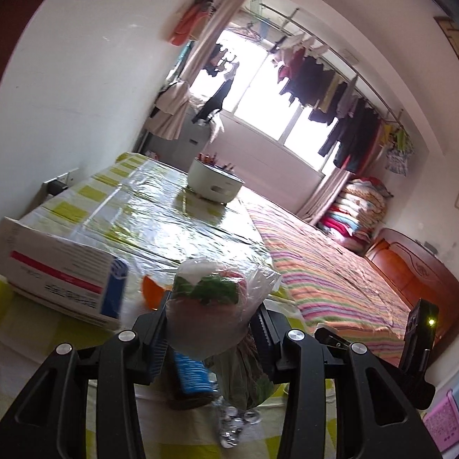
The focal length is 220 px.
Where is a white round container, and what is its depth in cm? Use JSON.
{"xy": [215, 182], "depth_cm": 77.0}
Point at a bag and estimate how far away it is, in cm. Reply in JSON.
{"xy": [244, 376], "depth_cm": 9.8}
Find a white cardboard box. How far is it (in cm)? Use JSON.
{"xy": [60, 272], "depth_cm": 16.8}
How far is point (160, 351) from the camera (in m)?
0.078
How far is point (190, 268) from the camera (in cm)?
10.0
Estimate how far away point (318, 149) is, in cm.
246.8
